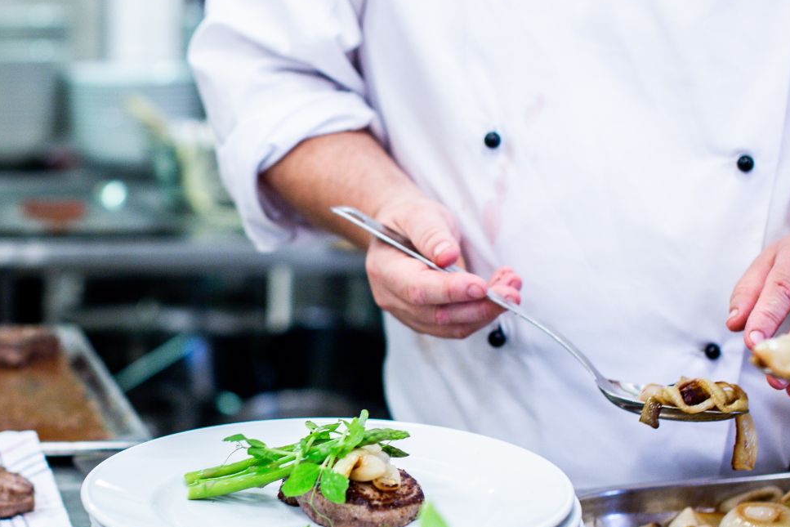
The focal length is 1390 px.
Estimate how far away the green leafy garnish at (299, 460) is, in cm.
124.4
